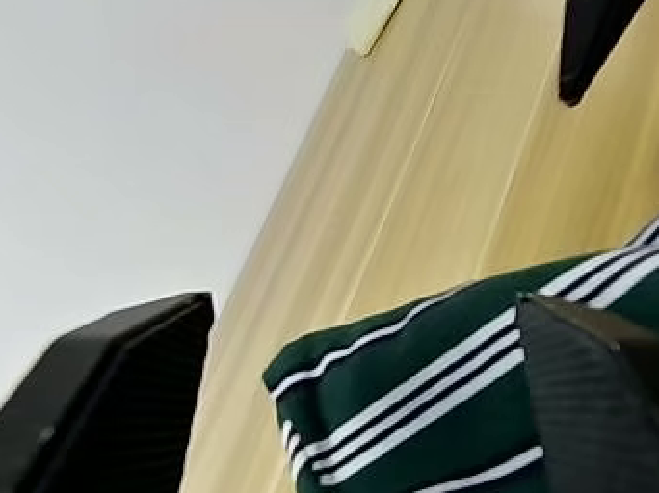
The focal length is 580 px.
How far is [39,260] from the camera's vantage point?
1.973ft

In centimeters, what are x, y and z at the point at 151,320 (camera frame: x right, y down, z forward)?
(-2.4, 1.0, 8.1)

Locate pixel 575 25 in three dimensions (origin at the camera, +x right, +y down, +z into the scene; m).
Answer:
(0.059, -0.053, 0.137)

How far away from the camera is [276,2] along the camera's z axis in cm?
73.9

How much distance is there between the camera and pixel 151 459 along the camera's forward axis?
0.078 metres

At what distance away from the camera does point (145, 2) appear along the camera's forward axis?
0.675 metres

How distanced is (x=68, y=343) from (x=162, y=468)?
2.2 centimetres

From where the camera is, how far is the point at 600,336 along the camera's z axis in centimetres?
7.8

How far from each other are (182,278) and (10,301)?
0.165m

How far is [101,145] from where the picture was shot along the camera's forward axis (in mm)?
637

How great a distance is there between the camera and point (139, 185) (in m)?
0.647

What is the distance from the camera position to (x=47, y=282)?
602 millimetres

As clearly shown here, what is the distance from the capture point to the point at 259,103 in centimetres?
71.0

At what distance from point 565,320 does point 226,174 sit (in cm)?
62.4

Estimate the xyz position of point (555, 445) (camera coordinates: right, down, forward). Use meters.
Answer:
(0.036, 0.031, 0.091)

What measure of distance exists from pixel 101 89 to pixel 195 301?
24.40 inches
